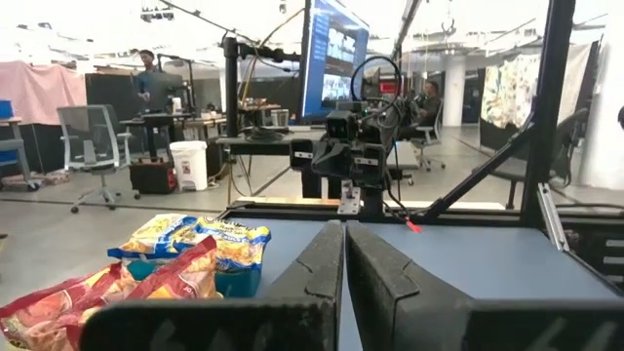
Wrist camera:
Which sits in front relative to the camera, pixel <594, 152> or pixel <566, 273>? pixel <566, 273>
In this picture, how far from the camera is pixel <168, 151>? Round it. 423 cm
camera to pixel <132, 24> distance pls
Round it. 471 cm
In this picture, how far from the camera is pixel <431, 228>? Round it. 71 cm
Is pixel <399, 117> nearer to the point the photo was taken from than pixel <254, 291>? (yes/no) no
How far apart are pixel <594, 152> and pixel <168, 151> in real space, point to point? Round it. 528 cm
